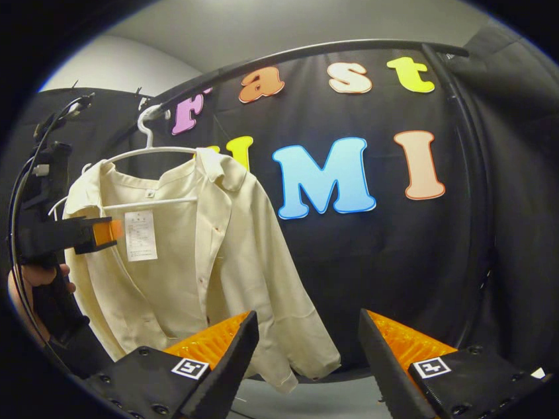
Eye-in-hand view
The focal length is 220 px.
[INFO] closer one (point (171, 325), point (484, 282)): point (171, 325)
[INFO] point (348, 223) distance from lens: 29.0 inches
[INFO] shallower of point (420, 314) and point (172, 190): point (172, 190)
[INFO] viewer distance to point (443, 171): 24.3 inches
